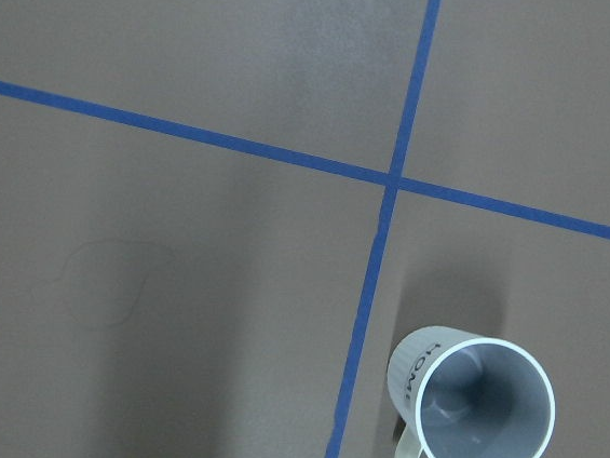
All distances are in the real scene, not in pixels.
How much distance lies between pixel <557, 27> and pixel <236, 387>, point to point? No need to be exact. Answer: Best guess: 15 in.
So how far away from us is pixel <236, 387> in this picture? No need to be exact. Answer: Its depth is about 15 in.
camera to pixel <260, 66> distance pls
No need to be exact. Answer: Approximately 15 in.
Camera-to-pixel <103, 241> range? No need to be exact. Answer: Depth: 15 in.
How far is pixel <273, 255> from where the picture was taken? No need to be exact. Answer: Close to 15 in.
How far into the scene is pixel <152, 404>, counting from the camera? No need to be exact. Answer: I'd say 14 in.
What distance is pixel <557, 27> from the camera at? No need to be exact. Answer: It's about 16 in away.
